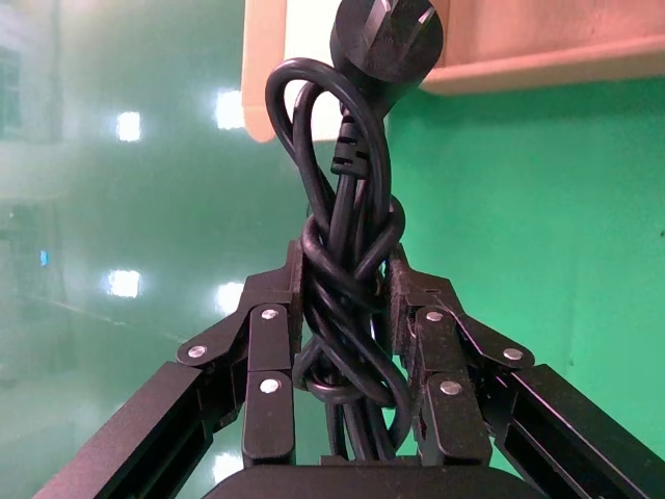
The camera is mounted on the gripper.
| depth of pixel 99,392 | 28.4 inches |
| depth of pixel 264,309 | 4.7 inches |
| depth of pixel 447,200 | 14.6 inches |
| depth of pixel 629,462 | 3.2 inches |
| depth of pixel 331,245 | 6.0 inches |
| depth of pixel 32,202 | 31.3 inches |
